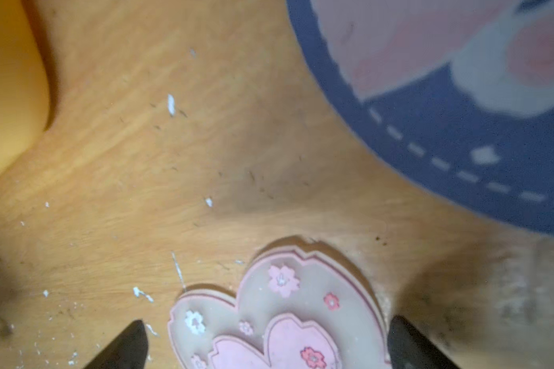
Pulling the round blue coaster @ (494, 142) to centre it in the picture: is the leading edge its right or left side?
Answer: Left.
Would the test x < width / 2 evaluate to true for the round blue coaster @ (494, 142)?
Answer: No.
